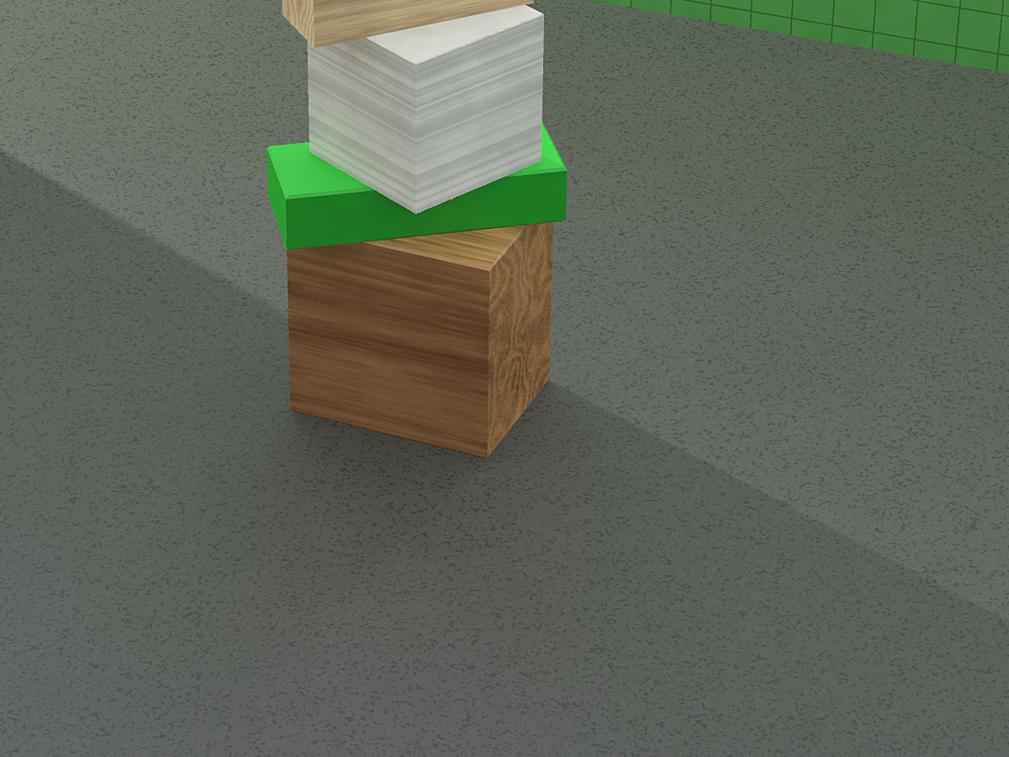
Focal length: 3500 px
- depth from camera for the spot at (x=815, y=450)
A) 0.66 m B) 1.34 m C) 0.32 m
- B)
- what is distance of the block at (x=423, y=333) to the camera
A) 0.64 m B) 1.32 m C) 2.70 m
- B)
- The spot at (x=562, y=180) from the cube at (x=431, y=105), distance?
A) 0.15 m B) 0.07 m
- B)
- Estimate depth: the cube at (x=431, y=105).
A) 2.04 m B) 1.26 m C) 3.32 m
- B)
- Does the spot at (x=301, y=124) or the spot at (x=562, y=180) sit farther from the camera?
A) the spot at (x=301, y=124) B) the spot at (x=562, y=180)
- A)
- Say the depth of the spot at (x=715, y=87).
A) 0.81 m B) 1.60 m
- B)
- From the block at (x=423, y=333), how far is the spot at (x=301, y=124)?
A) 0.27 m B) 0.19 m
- A)
